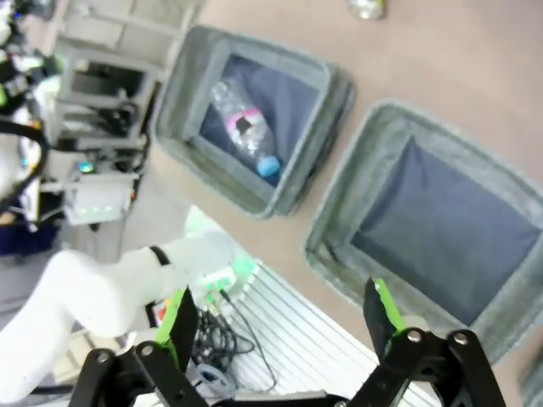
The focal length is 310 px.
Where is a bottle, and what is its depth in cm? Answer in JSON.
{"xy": [249, 133], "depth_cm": 43.7}
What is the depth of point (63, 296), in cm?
43.3
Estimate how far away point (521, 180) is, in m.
0.231
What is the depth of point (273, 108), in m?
0.462
